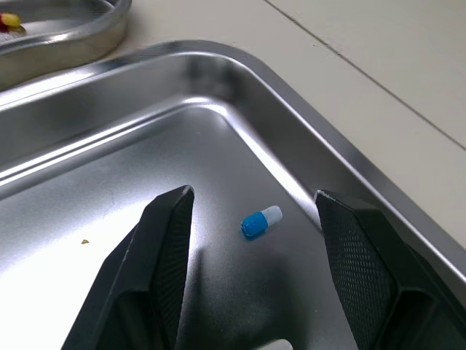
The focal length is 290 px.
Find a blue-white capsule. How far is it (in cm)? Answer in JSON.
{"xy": [261, 221], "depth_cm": 12.7}
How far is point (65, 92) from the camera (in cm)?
13.6
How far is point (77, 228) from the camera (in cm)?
12.2
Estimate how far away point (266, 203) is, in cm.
13.8
